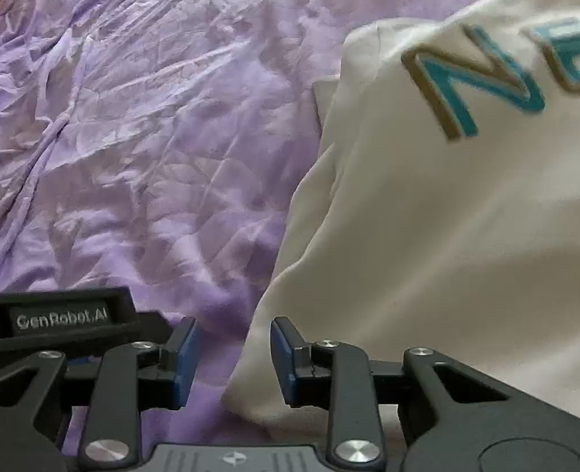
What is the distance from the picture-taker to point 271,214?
315mm

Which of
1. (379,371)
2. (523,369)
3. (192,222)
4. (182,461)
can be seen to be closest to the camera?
(182,461)

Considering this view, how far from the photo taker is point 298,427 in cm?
20.1

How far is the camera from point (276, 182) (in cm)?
33.2

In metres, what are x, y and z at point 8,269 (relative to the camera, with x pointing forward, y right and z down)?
(0.366, -0.289, 0.036)

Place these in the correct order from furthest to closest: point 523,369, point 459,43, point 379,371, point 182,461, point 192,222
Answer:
point 192,222 → point 459,43 → point 523,369 → point 379,371 → point 182,461

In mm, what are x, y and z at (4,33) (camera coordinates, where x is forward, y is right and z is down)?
(684, -607, -445)

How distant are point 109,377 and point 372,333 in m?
0.173

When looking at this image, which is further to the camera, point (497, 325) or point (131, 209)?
point (131, 209)

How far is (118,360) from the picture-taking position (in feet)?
0.274

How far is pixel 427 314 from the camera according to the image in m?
0.217

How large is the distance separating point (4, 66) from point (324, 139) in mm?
672

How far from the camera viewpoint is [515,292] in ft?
0.661

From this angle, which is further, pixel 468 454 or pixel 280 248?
pixel 280 248

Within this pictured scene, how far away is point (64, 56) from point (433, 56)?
659 millimetres

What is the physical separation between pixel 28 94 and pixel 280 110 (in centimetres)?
45.9

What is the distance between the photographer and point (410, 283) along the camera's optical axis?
23.0 centimetres

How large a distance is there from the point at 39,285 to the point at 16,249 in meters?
0.077

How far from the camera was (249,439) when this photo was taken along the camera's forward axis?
214mm

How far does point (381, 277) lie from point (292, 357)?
0.150m

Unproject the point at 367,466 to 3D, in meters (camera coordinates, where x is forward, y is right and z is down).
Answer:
(0.056, 0.012, 0.034)

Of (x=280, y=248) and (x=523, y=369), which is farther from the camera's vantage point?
(x=280, y=248)

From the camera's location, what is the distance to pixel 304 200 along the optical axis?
0.962 feet
